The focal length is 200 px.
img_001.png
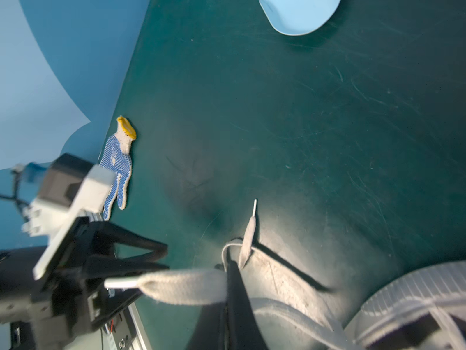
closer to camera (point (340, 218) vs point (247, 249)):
point (340, 218)
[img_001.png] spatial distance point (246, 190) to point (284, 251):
2.8 in
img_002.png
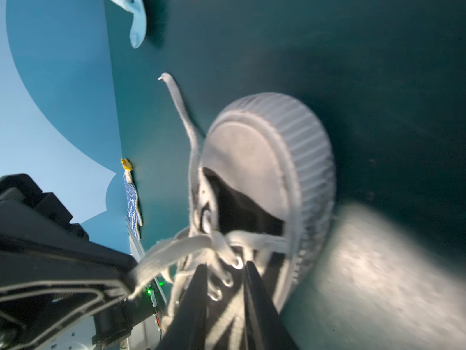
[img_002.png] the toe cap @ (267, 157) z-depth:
3.6 in
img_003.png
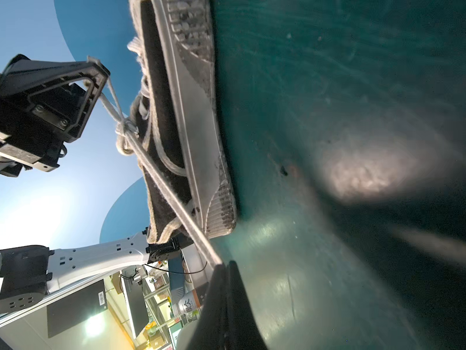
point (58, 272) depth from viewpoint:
15.2 in
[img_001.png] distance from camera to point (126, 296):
7.7 in
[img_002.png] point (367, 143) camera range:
3.7 in
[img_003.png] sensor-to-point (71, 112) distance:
7.2 in
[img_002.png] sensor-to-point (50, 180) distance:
21.5 in
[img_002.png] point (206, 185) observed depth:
5.5 in
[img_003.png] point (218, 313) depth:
2.7 in
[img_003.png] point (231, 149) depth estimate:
6.2 in
